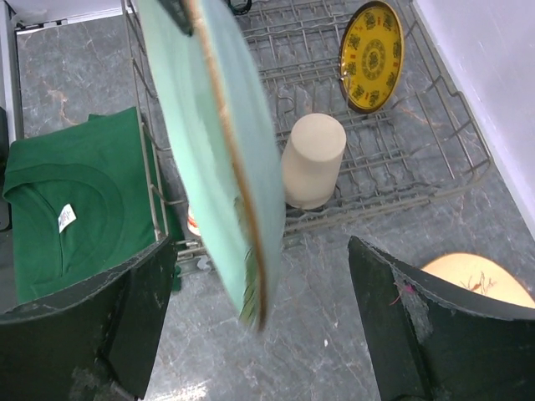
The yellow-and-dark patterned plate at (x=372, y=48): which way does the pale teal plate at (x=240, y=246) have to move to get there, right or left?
Right
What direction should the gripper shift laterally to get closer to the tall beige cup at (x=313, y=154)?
Right
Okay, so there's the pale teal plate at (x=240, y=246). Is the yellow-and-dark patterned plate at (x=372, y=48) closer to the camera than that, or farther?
Farther
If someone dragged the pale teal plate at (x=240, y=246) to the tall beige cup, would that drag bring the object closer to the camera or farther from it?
Farther
